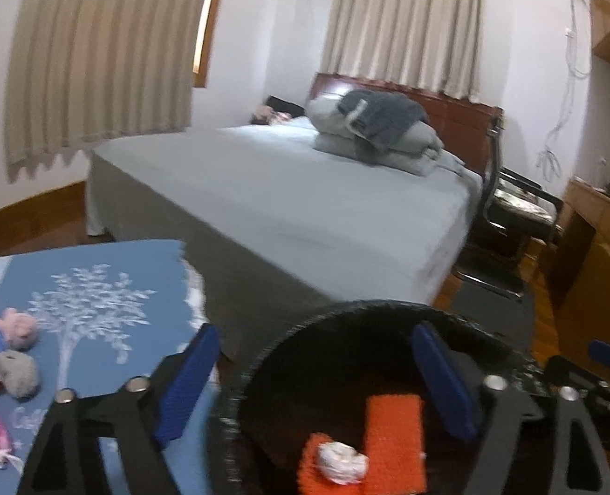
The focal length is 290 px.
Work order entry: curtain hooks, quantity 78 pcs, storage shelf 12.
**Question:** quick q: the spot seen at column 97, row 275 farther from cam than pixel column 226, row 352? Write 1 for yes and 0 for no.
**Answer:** 0

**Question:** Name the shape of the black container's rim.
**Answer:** Round

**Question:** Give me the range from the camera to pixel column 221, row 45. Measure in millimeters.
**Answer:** 2065 mm

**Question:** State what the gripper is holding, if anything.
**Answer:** Nothing visible

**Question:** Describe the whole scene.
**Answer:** A bedroom with a large bed covered in a grey sheet, folded bedding on top, and beige curtains behind it. In the foreground, a black container holds orange items and a crumpled white item, next to a blue surface with a white tree design and some small soft-looking objects. A black chair stands beside the bed on the right.

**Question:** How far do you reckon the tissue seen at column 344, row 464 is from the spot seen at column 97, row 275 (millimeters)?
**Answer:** 386 mm

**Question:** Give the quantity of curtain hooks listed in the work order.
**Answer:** 78 pcs

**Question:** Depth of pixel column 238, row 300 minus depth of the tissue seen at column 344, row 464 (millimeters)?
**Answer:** 421 mm

